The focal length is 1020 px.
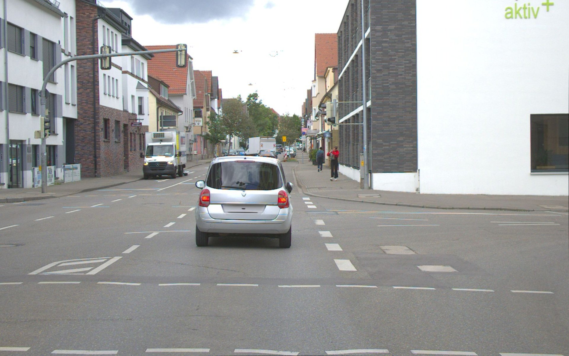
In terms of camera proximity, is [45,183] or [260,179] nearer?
[260,179]

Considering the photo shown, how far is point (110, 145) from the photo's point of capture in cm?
6135

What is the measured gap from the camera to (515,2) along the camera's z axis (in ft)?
128

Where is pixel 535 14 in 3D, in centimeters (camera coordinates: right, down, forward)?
(971, -606, 3892)

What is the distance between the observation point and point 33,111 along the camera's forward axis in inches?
1927

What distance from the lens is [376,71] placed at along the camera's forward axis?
42.8 metres

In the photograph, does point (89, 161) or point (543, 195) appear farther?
point (89, 161)

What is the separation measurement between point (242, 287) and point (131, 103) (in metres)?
58.9

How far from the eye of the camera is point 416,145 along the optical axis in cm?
3939

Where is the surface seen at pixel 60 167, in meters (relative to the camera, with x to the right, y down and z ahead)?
(-10.63, -0.34, 48.55)

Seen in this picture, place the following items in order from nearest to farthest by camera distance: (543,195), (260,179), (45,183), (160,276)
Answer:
(160,276) < (260,179) < (543,195) < (45,183)

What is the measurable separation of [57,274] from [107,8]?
4938 cm

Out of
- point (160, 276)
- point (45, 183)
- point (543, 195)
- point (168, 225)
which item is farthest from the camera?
point (45, 183)

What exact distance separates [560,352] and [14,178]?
39.5 meters

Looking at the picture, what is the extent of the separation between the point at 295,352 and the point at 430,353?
1.09 meters

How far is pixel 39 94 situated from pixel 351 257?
36.5 meters

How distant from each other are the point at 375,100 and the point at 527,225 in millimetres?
19322

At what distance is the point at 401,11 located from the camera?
39230 millimetres

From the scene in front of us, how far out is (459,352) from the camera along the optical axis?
8.18m

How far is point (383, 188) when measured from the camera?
3925 centimetres

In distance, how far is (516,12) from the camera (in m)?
38.9

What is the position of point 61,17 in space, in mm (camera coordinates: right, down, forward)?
(-11929, -8421, 54731)

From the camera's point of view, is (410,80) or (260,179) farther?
(410,80)
